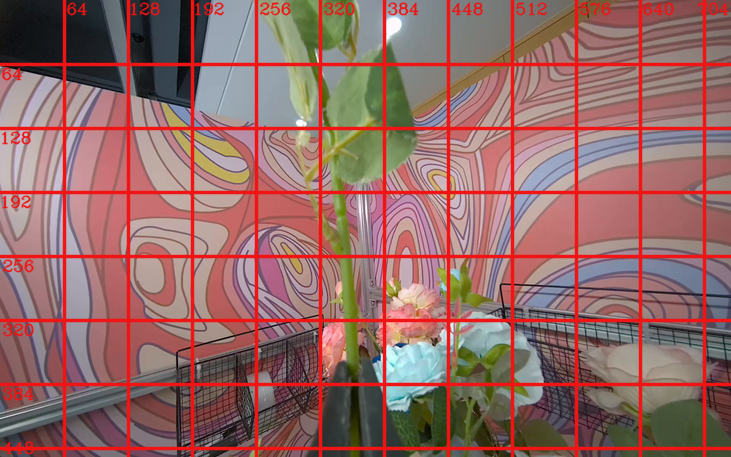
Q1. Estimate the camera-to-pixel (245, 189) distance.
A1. roughly 68.0 cm

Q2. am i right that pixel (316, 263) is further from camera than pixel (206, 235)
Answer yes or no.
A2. yes

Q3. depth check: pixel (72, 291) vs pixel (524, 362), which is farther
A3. pixel (72, 291)

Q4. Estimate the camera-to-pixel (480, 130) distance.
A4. roughly 60.4 cm

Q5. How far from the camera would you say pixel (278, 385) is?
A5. roughly 66.7 cm

